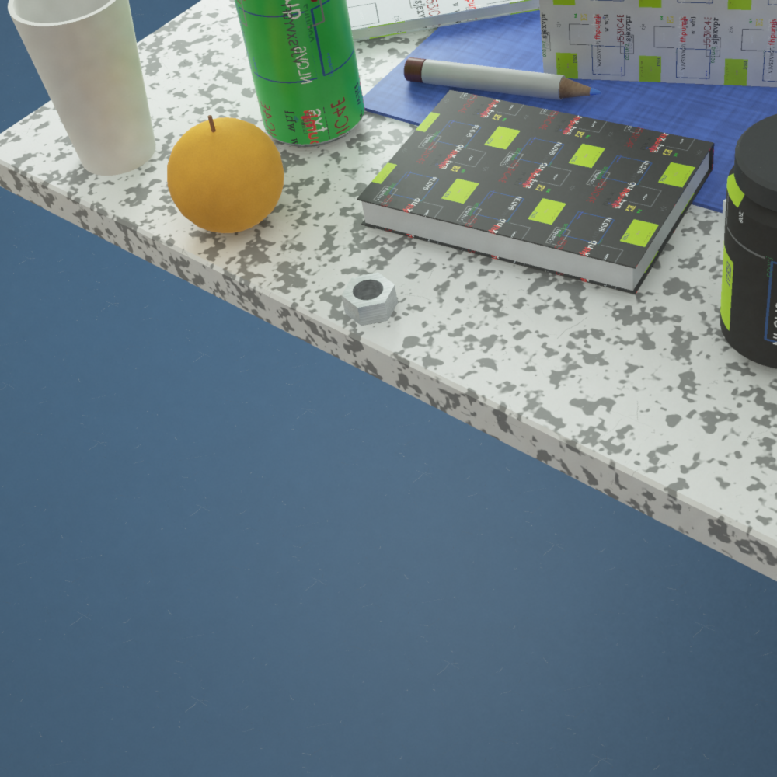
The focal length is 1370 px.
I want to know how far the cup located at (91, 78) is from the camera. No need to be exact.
approximately 817 mm

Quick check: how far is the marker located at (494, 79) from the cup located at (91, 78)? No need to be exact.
approximately 250 mm

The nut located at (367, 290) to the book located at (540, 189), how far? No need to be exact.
approximately 115 mm

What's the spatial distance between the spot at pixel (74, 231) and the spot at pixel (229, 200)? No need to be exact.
approximately 1233 mm

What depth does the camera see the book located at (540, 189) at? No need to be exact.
approximately 771 mm

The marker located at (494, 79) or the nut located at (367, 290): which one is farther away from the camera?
the marker

